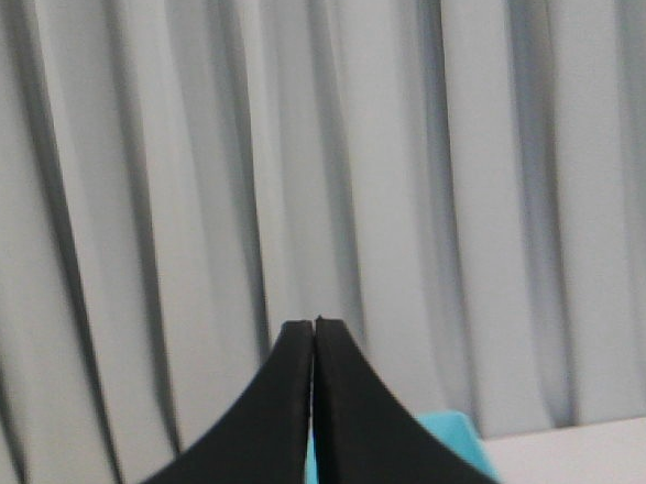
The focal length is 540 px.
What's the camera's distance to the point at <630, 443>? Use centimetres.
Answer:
64.8 centimetres, roughly.
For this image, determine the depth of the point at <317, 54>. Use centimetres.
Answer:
About 62.6 centimetres.
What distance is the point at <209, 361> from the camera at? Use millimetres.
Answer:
That's 657 millimetres.
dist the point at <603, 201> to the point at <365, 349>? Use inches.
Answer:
Just about 13.0 inches.
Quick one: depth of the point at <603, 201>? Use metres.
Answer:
About 0.642 metres.
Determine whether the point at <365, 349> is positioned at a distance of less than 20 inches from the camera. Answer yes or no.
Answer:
No.
